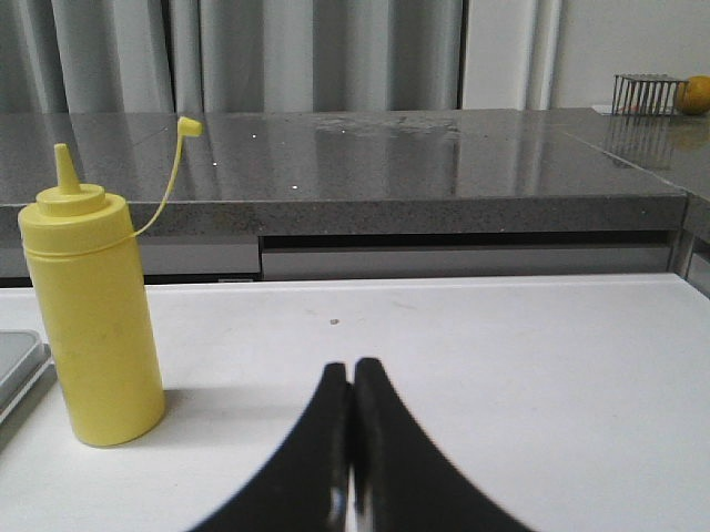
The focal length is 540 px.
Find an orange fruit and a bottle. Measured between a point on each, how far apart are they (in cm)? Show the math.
Orange fruit: at (693, 93), depth: about 100.3 cm
Bottle: at (80, 244), depth: about 31.5 cm
Offset in the image plane: about 82.9 cm
Depth offset = 100.3 - 31.5 = 68.8 cm
Distance = sqrt(offset in the image plane^2 + depth offset^2) = sqrt(82.9^2 + 68.8^2) = 107.7 cm
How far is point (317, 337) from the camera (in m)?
0.502
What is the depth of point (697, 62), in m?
1.125
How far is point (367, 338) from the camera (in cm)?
49.8
